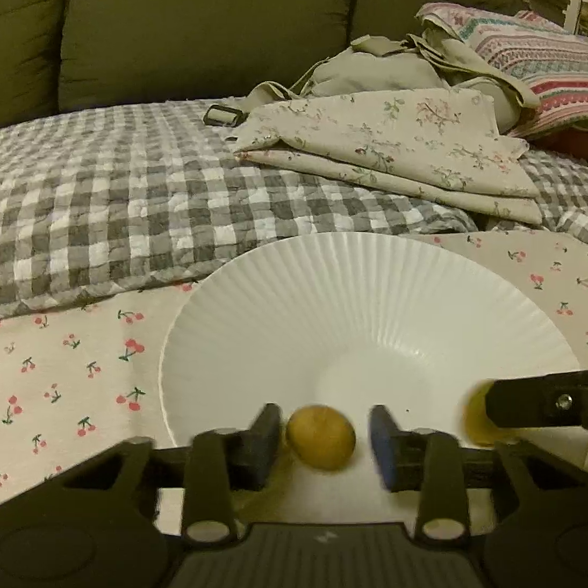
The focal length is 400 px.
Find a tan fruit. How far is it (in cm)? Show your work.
Location: (320, 434)
Edges: (311, 466), (330, 407)
Size in the image = √((330 - 311)² + (466 - 407)²) = 62 px
Actual size ≈ 2.4 cm
Distance from the camera = focal length · actual size / size in the image = 400 · 2.4 / 62 = 15.5 cm
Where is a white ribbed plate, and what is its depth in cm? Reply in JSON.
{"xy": [350, 323], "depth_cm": 24.1}
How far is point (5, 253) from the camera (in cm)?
22.3
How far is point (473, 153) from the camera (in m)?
0.400
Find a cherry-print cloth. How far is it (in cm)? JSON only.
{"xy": [3, 405], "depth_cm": 17.7}
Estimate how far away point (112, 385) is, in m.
0.200
